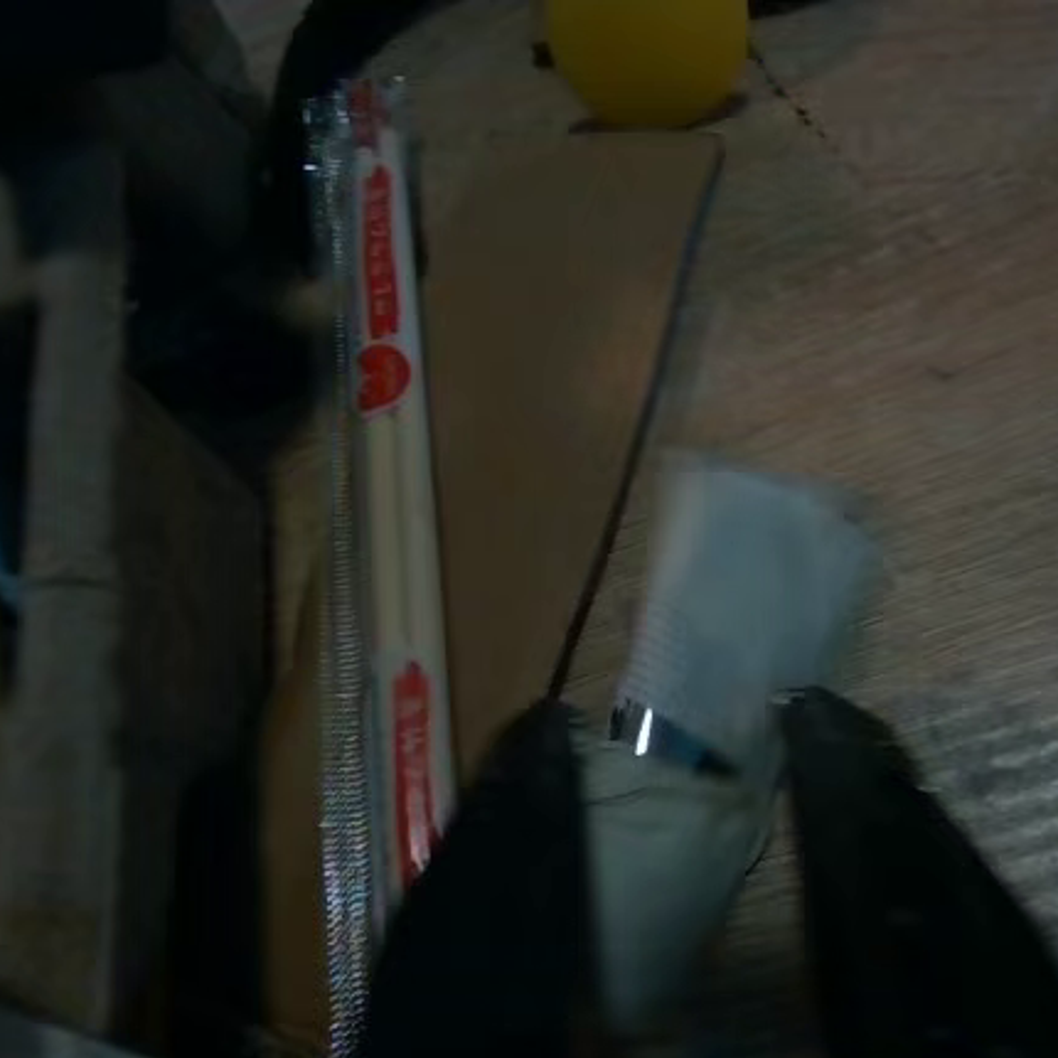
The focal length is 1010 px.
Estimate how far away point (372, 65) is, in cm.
18.6
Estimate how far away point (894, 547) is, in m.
0.126
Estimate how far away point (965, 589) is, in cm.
12.1
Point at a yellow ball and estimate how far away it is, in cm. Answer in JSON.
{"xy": [653, 62], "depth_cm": 15.4}
